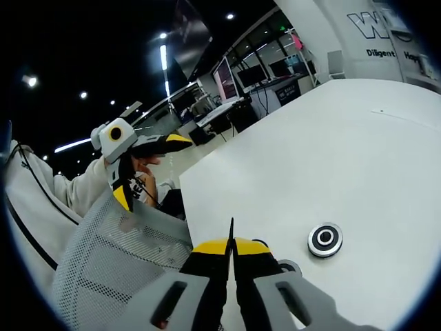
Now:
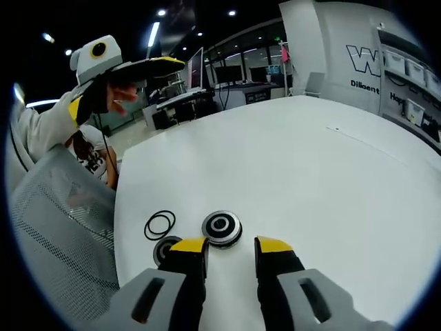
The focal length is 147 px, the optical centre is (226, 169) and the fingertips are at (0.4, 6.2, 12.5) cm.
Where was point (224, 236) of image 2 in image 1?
[328, 248]
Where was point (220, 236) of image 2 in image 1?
[325, 249]
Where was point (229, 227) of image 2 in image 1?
[333, 240]
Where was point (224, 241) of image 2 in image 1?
[330, 252]
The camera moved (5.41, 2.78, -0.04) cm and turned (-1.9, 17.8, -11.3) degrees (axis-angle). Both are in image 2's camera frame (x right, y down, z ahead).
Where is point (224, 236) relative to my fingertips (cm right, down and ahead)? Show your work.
Same point in image 1: (328, 248)
Lens distortion: too large to triangulate
Depth ≈ 13.4 cm
Right of the camera ≈ -0.2 cm
Down from the camera ≈ 6.5 cm
Offset = (right, down, depth) - fingertips = (-0.2, 6.5, 13.4) - (0.4, 6.2, 12.5) = (-0.6, 0.3, 0.9) cm
Would closing now pinch that exact spot? maybe
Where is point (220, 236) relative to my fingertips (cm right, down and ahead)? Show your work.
Same point in image 1: (325, 249)
Lens distortion: too large to triangulate
Depth ≈ 13.4 cm
Right of the camera ≈ -0.6 cm
Down from the camera ≈ 6.6 cm
Offset = (right, down, depth) - fingertips = (-0.6, 6.6, 13.4) - (0.4, 6.2, 12.5) = (-1.0, 0.4, 0.9) cm
Would closing now pinch that exact spot? maybe
